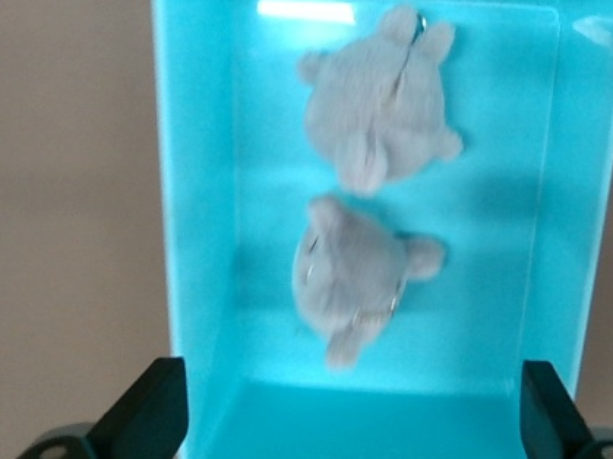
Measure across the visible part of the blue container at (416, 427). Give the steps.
Real size ≈ 24.3 cm
Edges: (165, 224), (599, 246)
Size in the image = sqrt((599 - 165)^2 + (246 - 224)^2) = 435 px
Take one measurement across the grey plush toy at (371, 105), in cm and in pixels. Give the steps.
Real size ≈ 8.7 cm
Edges: (307, 136), (439, 75)
Size in the image = sqrt((439 - 307)^2 + (136 - 75)^2) = 145 px
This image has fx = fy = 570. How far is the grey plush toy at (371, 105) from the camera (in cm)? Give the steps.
Depth = focal length * real size / size in the image = 570 * 8.7 / 145 = 34.2 cm
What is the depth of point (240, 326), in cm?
43.5
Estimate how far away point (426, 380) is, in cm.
44.7
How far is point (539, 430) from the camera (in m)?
0.132
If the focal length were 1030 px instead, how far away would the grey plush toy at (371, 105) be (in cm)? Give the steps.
Depth = focal length * real size / size in the image = 1030 * 8.7 / 145 = 61.8 cm
